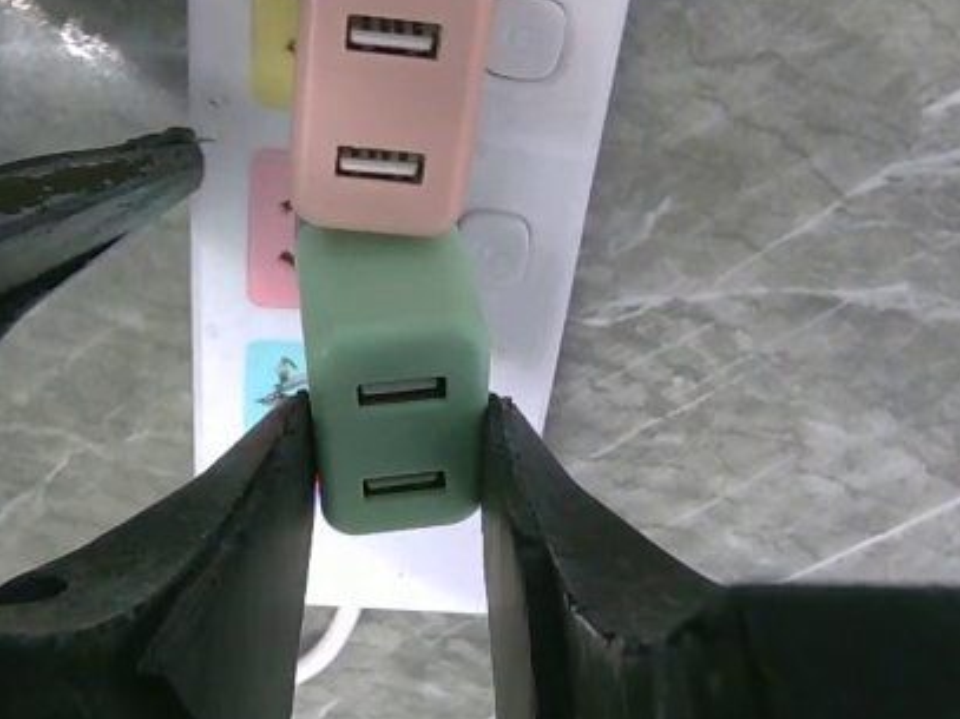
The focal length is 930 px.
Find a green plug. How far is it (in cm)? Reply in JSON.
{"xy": [395, 326], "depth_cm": 12.6}
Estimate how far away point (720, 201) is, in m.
0.22
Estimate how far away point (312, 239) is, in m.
0.14
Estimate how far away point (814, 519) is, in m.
0.26
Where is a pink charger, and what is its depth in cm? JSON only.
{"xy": [395, 12], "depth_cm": 12.0}
